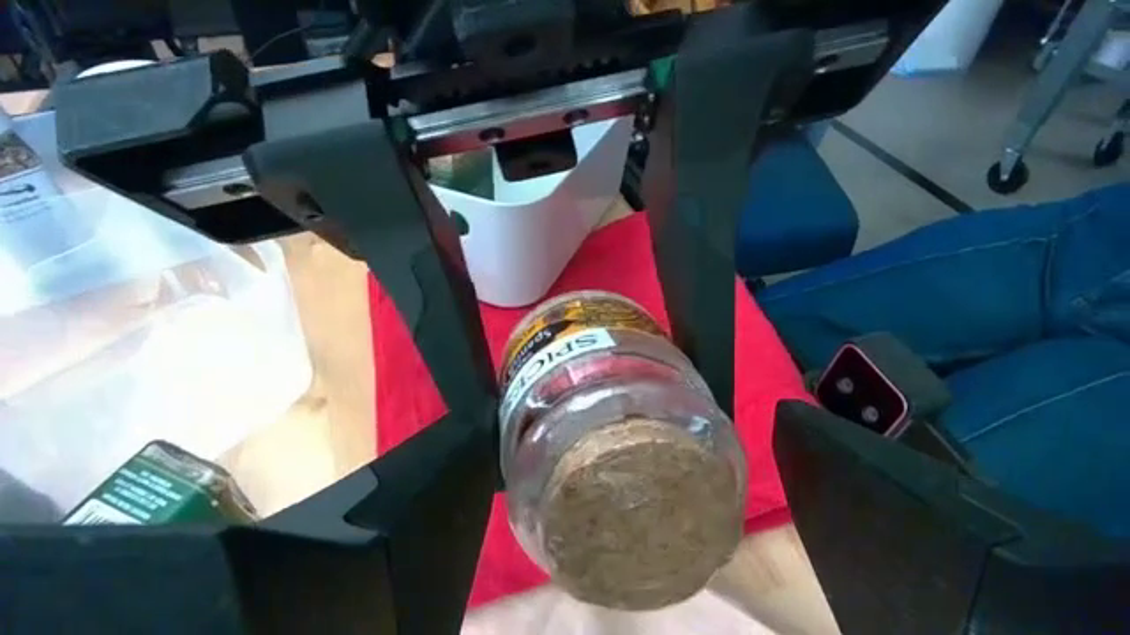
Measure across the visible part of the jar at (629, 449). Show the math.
Physical size ~ 4.0 cm
Opposite edges: (500, 457), (738, 443)
Size in pixels = sqrt((738 - 500)**2 + (457 - 443)**2) = 238 px
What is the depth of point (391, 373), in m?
0.310
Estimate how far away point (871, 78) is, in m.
0.142
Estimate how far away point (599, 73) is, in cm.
12.8
